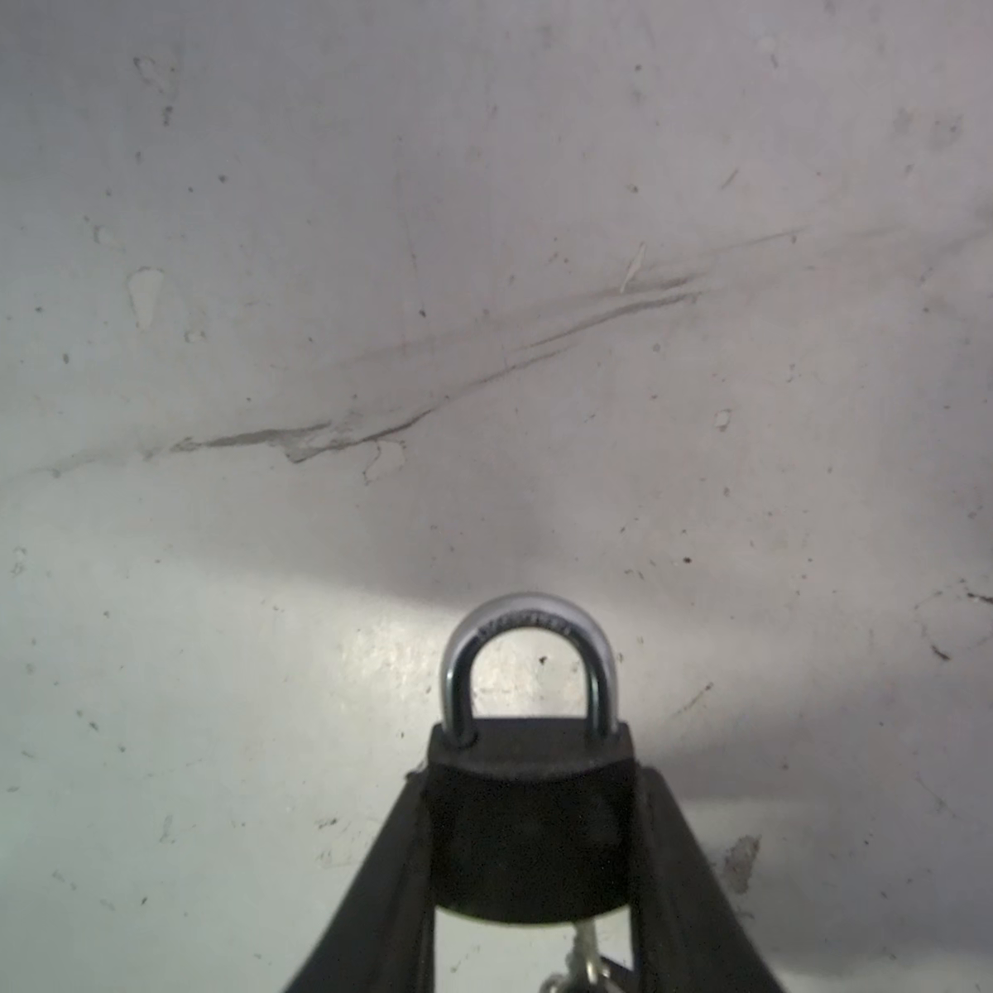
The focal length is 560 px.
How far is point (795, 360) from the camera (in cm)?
12.6
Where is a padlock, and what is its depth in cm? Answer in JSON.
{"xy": [530, 780], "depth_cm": 8.1}
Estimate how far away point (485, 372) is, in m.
0.121
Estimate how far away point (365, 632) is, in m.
0.131
